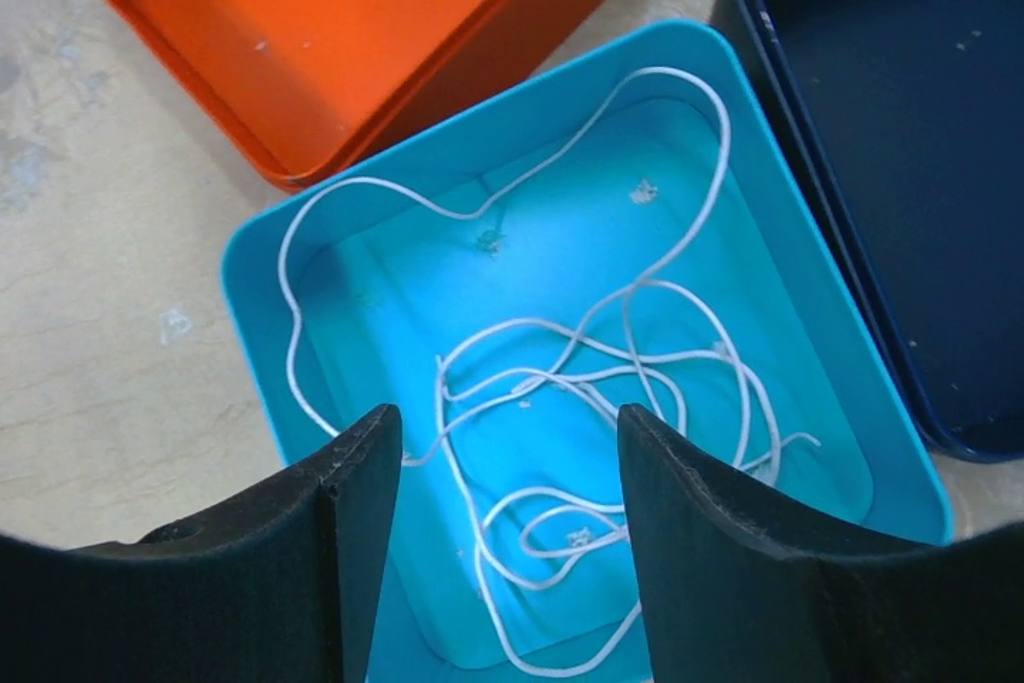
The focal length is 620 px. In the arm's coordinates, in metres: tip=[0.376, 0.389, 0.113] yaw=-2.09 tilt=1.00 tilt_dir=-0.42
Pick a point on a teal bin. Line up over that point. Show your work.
Teal bin: at (408, 276)
Where the gripper would land: (546, 412)
Error right in the image ≈ -0.057 m
Error up in the image ≈ 0.055 m
Image right, in the arm's axes = (cos(yaw), sin(yaw)) = (cos(-2.09), sin(-2.09)) = (-0.496, -0.868)
Image up, in the arm's axes = (-sin(yaw), cos(yaw)) = (0.868, -0.496)
Move = error right · image right + error up · image up = -0.057 · (-0.496, -0.868) + 0.055 · (0.868, -0.496) = (0.076, 0.022) m
Goal = tip + move = (0.376, 0.389) + (0.076, 0.022) = (0.452, 0.411) m
Distance to move = √(0.076² + 0.022²) = 0.079 m
Lined up before moving (within 0.02 m)? 0.079 ≥ 0.02, so no
